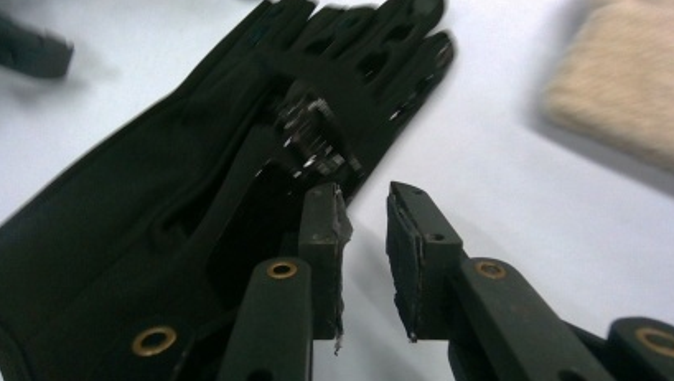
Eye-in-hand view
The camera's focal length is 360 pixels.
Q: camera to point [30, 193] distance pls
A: 14.2 cm.
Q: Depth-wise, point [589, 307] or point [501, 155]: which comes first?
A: Point [589, 307].
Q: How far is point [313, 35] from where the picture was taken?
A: 16.9 cm.
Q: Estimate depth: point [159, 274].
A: 10.3 cm.
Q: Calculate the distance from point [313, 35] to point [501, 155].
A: 10.0 cm.
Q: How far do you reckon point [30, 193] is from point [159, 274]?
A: 8.5 cm.
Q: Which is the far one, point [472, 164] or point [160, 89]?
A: Point [160, 89].
